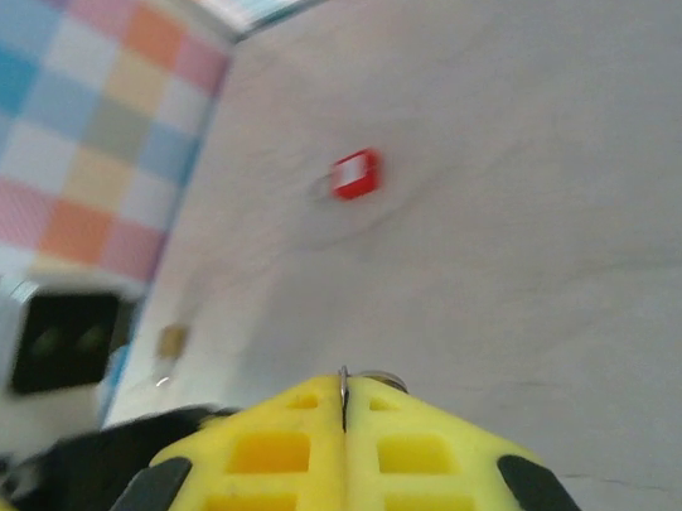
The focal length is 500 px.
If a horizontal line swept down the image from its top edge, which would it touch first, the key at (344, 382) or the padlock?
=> The padlock
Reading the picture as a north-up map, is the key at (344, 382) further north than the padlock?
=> No
